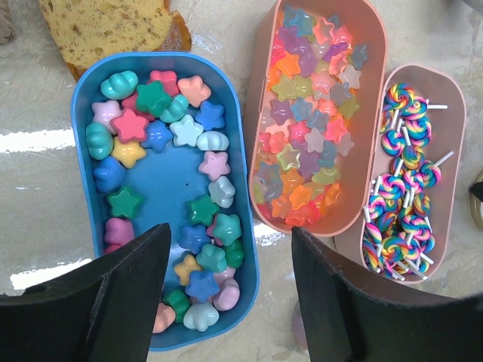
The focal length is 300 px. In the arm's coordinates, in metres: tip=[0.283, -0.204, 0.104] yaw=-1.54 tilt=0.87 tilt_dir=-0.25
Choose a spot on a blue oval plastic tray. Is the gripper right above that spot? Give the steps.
Blue oval plastic tray: at (155, 196)
Spot straight below the gripper: (203, 215)
Gap right in the image ≈ -0.034 m
Gap up in the image ≈ 0.014 m
Image right, in the arm's axes = (cos(yaw), sin(yaw)) = (cos(-1.54), sin(-1.54)) = (0.031, -1.000)
Image up, in the arm's axes = (-sin(yaw), cos(yaw)) = (1.000, 0.031)
Move = gap right * image right + gap up * image up = -0.034 * (0.031, -1.000) + 0.014 * (1.000, 0.031) = (0.013, 0.034) m
Target = tip + move = (0.283, -0.204) + (0.013, 0.034) = (0.296, -0.170) m
Distance to move = sqrt(0.013^2 + 0.034^2) = 0.036 m
Lined up (within 0.02 m)? 0.036 >= 0.02, so no
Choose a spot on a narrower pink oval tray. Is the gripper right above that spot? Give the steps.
Narrower pink oval tray: at (445, 196)
Spot straight below the gripper: (203, 215)
Gap right in the image ≈ 0.227 m
Gap up in the image ≈ 0.011 m
Image right, in the arm's axes = (cos(yaw), sin(yaw)) = (cos(-1.54), sin(-1.54)) = (0.031, -1.000)
Image up, in the arm's axes = (-sin(yaw), cos(yaw)) = (1.000, 0.031)
Move = gap right * image right + gap up * image up = 0.227 * (0.031, -1.000) + 0.011 * (1.000, 0.031) = (0.018, -0.227) m
Target = tip + move = (0.283, -0.204) + (0.018, -0.227) = (0.301, -0.431) m
Distance to move = sqrt(0.018^2 + (-0.227)^2) = 0.228 m
Lined up (within 0.02 m)? 0.228 >= 0.02, so no
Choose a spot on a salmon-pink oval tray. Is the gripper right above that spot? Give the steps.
Salmon-pink oval tray: at (253, 136)
Spot straight below the gripper: (203, 215)
Gap right in the image ≈ 0.032 m
Gap up in the image ≈ 0.057 m
Image right, in the arm's axes = (cos(yaw), sin(yaw)) = (cos(-1.54), sin(-1.54)) = (0.031, -1.000)
Image up, in the arm's axes = (-sin(yaw), cos(yaw)) = (1.000, 0.031)
Move = gap right * image right + gap up * image up = 0.032 * (0.031, -1.000) + 0.057 * (1.000, 0.031) = (0.058, -0.030) m
Target = tip + move = (0.283, -0.204) + (0.058, -0.030) = (0.341, -0.234) m
Distance to move = sqrt(0.058^2 + (-0.030)^2) = 0.065 m
Lined up (within 0.02 m)? 0.065 >= 0.02, so no
